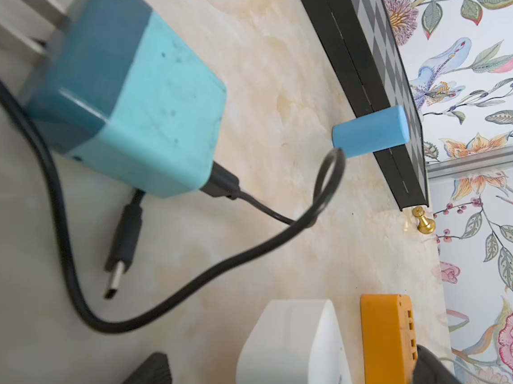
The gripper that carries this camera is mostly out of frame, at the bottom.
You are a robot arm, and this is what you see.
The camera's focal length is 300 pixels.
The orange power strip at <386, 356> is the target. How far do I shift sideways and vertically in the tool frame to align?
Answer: You'd move 0.072 metres right and 0.116 metres down.
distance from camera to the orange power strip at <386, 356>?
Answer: Roughly 0.231 metres from the viewpoint.
